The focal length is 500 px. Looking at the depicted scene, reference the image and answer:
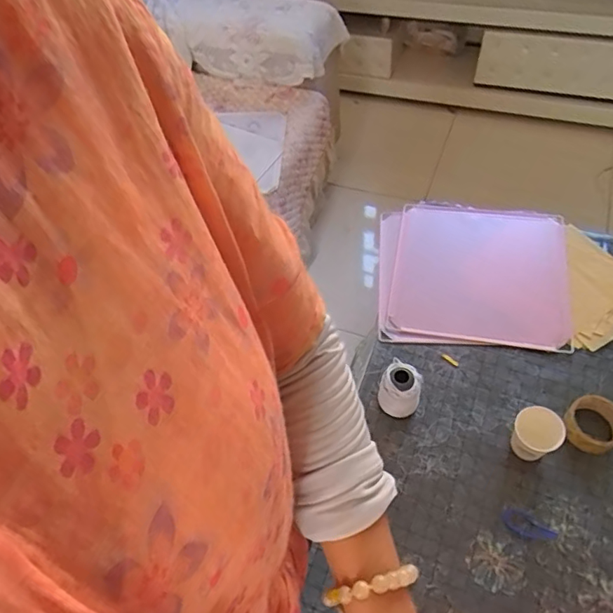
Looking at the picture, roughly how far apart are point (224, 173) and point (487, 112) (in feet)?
7.12

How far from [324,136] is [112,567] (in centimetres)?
162.1

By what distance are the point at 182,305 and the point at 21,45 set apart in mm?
103

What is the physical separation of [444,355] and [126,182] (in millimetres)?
861

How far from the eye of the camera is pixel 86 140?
0.18m

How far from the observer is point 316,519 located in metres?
0.32

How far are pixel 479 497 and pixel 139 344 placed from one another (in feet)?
2.57

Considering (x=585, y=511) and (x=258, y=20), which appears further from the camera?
(x=258, y=20)

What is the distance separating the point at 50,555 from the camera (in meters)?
0.16

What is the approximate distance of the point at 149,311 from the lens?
0.617 ft

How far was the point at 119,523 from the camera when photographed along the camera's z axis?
0.18 m

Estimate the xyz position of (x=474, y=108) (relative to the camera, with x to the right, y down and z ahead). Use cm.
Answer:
(71.2, -84.0, 211.2)

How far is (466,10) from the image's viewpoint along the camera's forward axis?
6.011 ft

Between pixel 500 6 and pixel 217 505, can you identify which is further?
pixel 500 6

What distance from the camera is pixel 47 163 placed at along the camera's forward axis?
170 mm

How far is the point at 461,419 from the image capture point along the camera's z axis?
2.953 feet

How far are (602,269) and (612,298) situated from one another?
8.1 cm

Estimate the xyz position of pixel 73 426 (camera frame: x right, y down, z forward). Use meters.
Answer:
(-0.079, 0.041, 0.169)

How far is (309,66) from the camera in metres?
1.47

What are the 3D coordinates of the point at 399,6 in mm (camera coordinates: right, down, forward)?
(344, -1109, 1842)

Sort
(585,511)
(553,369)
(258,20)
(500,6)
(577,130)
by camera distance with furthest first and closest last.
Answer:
(577,130)
(500,6)
(258,20)
(553,369)
(585,511)

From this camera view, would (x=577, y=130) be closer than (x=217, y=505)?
No

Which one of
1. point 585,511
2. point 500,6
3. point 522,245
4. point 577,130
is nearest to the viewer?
point 585,511
